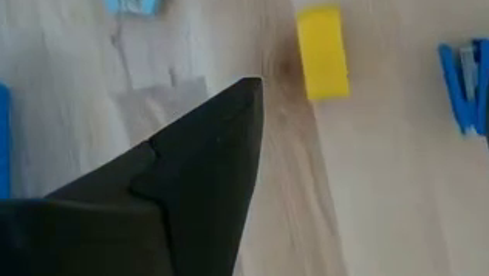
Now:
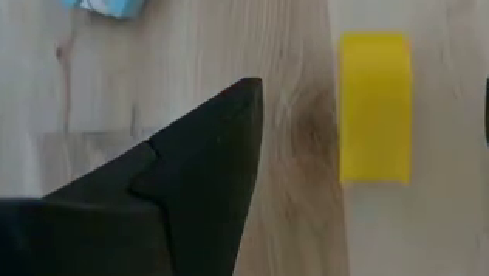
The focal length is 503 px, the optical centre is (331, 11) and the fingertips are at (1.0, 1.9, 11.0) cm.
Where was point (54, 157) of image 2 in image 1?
[129, 108]
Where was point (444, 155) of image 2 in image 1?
[373, 73]
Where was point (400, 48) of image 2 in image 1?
[334, 18]
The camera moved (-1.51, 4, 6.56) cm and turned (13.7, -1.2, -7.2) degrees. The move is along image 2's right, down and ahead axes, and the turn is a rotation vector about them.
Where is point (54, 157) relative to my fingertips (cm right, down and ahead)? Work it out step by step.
Match in image 1: (129, 108)
Lens distortion: small
Corrected for the turn = (129, 108) rotated by (-13.7, 1.2, 7.2) degrees = (108, 211)
Shift in x = 108 - 54 = 54 px
Pixels from centre = 108 - 331 = -223 px
Depth = (focal length × move right - pixels from centre × move ahead) / shift = (503 × (-1.51) - (-223) × 6.56) / 54 = (-759.53 - (-1462.88)) / 54 = 703.35 / 54 = 13.0 cm
Right of the camera = (x - centre x) × depth / focal length = (54 - 331) × 13.0 / 503 = -7.2 cm
Down from the camera = (y - centre y) × depth / focal length = (157 - 11) × 13.0 / 503 = 3.8 cm
Offset = (right, down, depth) - fingertips = (-7.2, 3.8, 13.0) - (1.0, 1.9, 11.0) = (-8.2, 1.9, 2.0) cm
Between the fingers? no
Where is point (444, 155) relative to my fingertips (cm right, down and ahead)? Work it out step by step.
Match in image 1: (373, 73)
Lens distortion: small
Corrected for the turn = (373, 73) rotated by (-13.7, 1.2, 7.2) degrees = (370, 207)
Shift in x = 370 - 444 = -74 px
Pixels from centre = 370 - 331 = 39 px
Depth = (focal length × move right - pixels from centre × move ahead) / shift = (503 × (-1.51) - 39 × 6.56) / (-74) = (-759.53 - 255.84) / (-74) = -1015.37 / (-74) = 13.7 cm
Right of the camera = (x - centre x) × depth / focal length = (444 - 331) × 13.7 / 503 = 3.1 cm
Down from the camera = (y - centre y) × depth / focal length = (155 - 11) × 13.7 / 503 = 3.9 cm
Offset = (right, down, depth) - fingertips = (3.1, 3.9, 13.7) - (1.0, 1.9, 11.0) = (2.1, 2.0, 2.7) cm
Between the fingers? no
